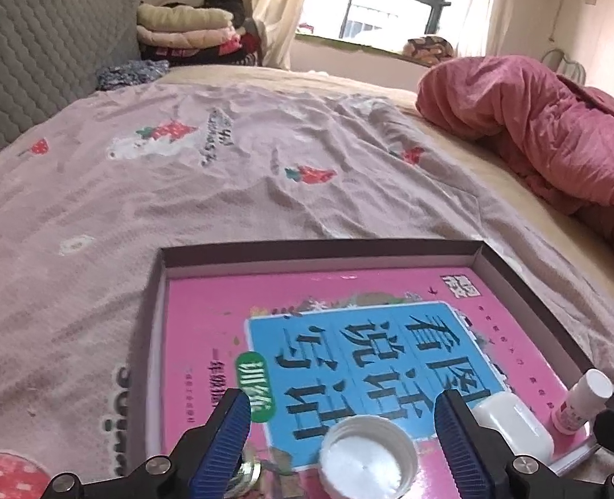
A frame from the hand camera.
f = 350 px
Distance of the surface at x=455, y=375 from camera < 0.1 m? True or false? false
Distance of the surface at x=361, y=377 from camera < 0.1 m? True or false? false
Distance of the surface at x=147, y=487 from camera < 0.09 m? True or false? true
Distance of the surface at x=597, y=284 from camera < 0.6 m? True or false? true
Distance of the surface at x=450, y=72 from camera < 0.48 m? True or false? false
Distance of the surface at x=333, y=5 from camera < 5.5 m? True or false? true
